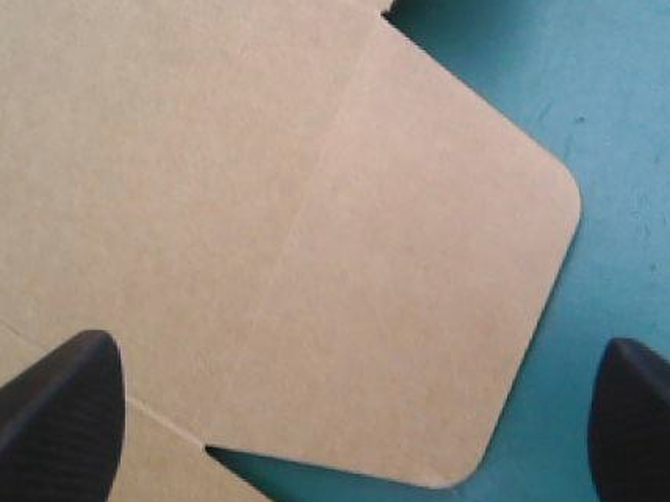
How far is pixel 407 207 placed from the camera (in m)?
0.298

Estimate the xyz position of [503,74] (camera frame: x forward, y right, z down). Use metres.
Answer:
(0.292, 0.065, -0.068)

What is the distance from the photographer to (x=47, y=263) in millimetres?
344

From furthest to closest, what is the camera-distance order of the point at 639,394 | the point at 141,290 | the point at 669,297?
1. the point at 141,290
2. the point at 669,297
3. the point at 639,394

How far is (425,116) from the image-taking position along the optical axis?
299mm

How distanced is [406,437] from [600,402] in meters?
0.178

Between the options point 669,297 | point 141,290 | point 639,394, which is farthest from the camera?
point 141,290

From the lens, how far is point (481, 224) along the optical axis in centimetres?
28.9

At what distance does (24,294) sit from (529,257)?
21.7 centimetres

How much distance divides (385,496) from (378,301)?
7.0cm

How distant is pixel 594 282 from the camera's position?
10.85 inches

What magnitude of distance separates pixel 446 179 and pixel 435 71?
0.044 metres

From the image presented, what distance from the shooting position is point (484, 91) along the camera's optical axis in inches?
11.56

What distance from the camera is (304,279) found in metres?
0.308

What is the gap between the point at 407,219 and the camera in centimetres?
29.8

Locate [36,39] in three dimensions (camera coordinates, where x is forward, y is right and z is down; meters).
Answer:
(0.358, -0.139, -0.099)

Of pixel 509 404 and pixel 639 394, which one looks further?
pixel 509 404

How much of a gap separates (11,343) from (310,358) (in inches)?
5.39

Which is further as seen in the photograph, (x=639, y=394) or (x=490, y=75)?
(x=490, y=75)

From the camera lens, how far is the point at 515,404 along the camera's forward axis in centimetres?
28.1

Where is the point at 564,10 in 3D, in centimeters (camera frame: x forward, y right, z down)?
(28.7, 8.7, -9.1)

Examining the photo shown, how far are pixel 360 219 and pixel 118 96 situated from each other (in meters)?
0.127
